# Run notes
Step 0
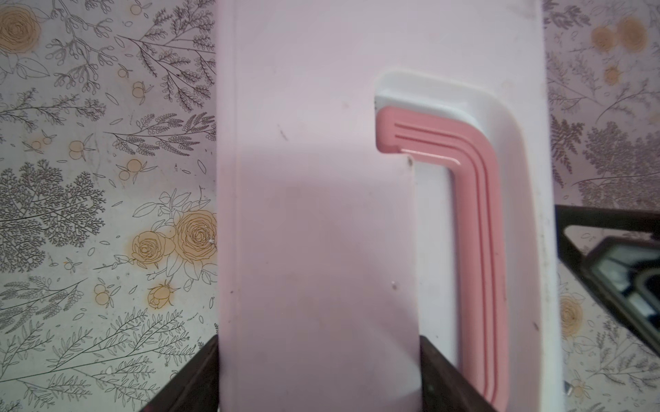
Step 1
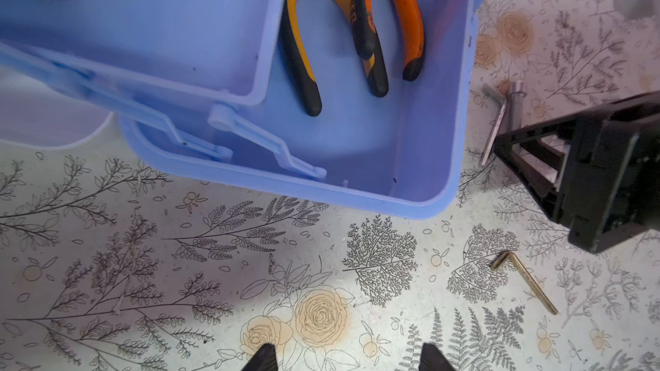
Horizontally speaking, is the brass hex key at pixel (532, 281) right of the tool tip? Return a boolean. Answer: True
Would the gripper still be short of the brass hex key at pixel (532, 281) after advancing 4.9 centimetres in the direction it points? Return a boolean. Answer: True
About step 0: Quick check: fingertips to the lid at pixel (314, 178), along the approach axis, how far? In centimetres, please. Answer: 1.8 centimetres
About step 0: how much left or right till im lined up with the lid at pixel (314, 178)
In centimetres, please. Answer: Left: 0.1 centimetres
